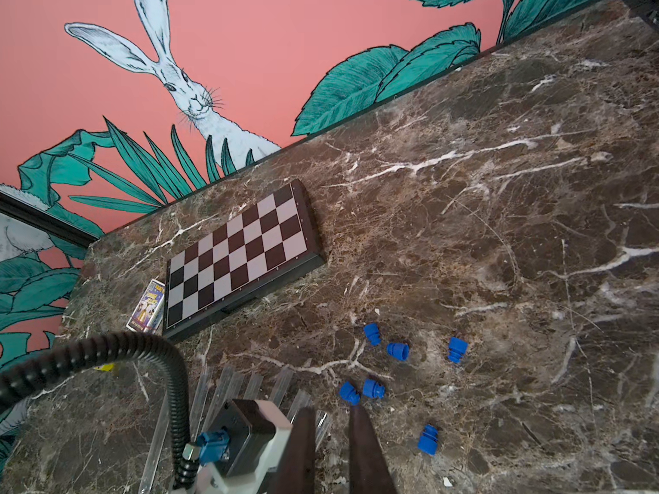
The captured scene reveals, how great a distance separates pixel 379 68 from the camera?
1.603 feet

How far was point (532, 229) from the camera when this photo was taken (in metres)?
0.306

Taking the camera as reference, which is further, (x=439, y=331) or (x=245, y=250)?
(x=245, y=250)

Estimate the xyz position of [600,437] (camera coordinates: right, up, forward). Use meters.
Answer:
(0.208, -0.137, 0.218)

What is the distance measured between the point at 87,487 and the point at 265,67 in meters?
0.656

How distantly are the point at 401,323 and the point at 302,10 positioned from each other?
0.421 meters

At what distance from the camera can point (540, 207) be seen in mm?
312

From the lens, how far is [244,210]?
53.0 cm

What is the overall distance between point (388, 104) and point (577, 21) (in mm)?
256

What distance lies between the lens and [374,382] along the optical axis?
0.967ft

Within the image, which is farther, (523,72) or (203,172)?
(203,172)

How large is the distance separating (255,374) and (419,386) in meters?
0.205

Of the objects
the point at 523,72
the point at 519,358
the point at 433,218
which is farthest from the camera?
the point at 523,72

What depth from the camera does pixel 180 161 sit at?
611 mm

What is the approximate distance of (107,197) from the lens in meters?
0.675

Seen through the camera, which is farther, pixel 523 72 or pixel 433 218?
pixel 523 72

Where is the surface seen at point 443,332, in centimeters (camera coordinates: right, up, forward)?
(11.8, -8.4, 29.9)

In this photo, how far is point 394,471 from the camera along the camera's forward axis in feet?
0.867

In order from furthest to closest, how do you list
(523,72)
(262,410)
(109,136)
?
(109,136), (523,72), (262,410)

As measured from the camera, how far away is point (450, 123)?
0.412 m

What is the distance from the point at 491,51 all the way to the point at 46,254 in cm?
101.8

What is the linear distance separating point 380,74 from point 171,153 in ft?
1.409

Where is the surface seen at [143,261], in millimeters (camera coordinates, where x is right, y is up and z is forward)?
(-392, -29, 606)
